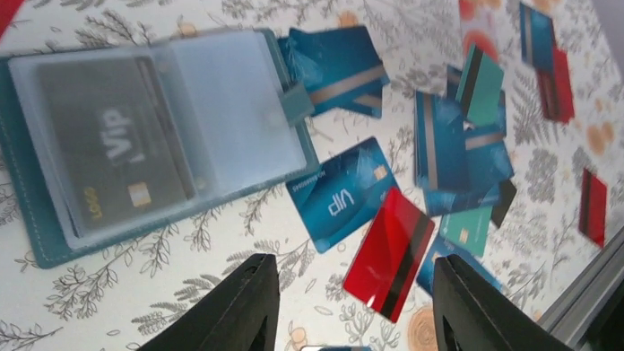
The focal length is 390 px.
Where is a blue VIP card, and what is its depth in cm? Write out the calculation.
Position in the image: (336, 194)
Endpoints: (328, 161), (362, 224)
Size in pixels = sqrt((362 - 328)^2 + (224 - 161)^2) = 72 px
Actual size: about 5.2 cm
Depth = focal length * actual size / size in pixels = 390 * 5.2 / 72 = 28.2 cm
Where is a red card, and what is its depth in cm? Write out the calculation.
Position in the image: (381, 274)
Endpoints: (367, 305), (416, 207)
Size in pixels = sqrt((416 - 367)^2 + (305 - 207)^2) = 110 px
Actual size: about 8.3 cm
Depth = focal length * actual size / size in pixels = 390 * 8.3 / 110 = 29.4 cm
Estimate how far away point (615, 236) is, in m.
0.47
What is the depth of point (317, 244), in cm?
26.0
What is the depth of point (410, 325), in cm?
28.4
